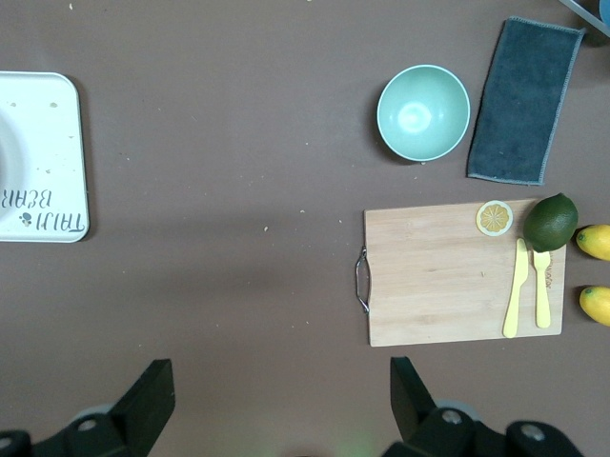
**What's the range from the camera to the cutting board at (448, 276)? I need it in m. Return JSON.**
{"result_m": 0.609}

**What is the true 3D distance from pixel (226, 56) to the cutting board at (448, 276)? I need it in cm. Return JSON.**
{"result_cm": 49.7}

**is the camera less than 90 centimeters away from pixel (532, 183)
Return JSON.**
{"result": true}

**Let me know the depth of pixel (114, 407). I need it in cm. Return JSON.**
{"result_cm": 11.5}

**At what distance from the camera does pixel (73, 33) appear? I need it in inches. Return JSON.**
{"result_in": 21.8}

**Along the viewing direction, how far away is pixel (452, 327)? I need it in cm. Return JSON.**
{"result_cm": 62.4}

